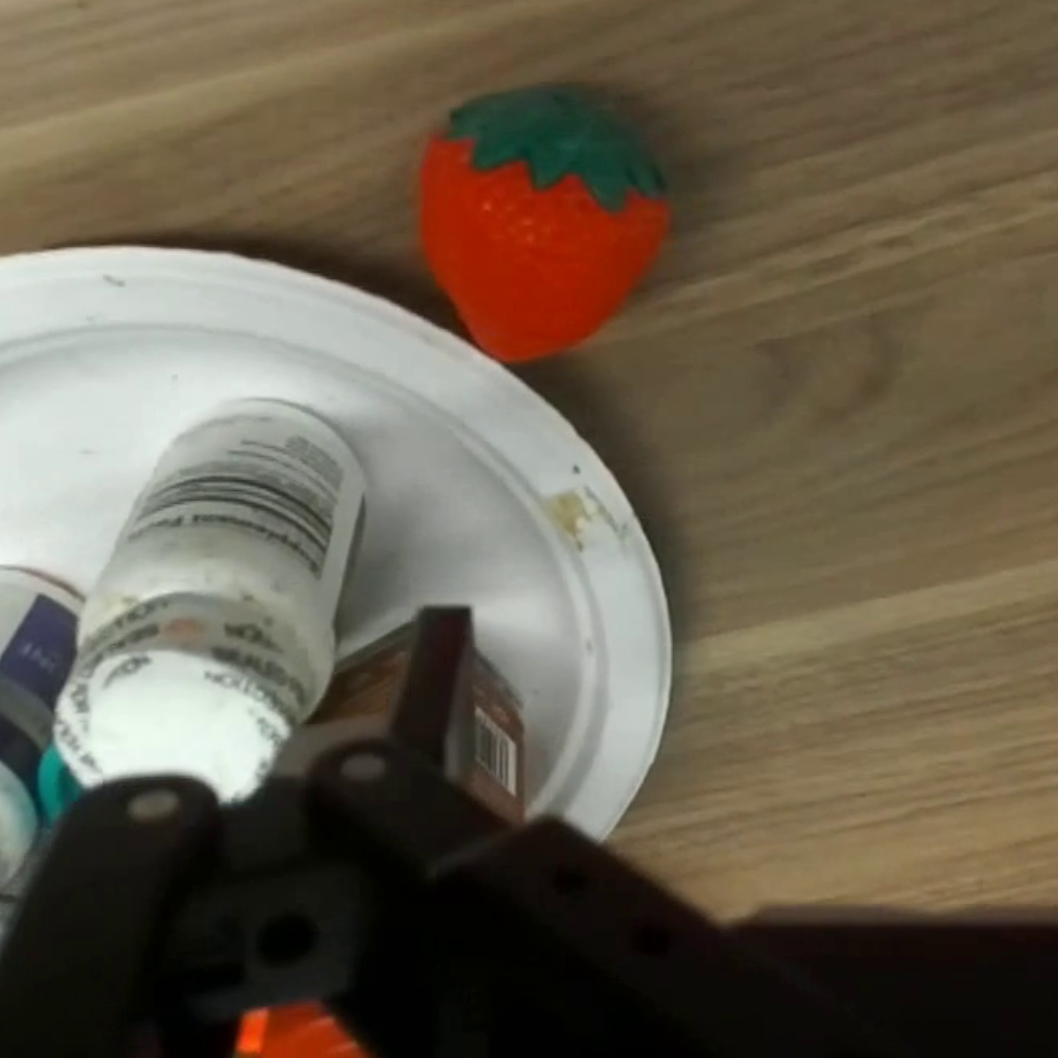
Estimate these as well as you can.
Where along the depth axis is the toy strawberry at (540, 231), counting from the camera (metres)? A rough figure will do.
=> Roughly 0.20 m from the viewpoint.
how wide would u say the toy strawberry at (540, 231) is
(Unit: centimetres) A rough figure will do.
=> 4 cm
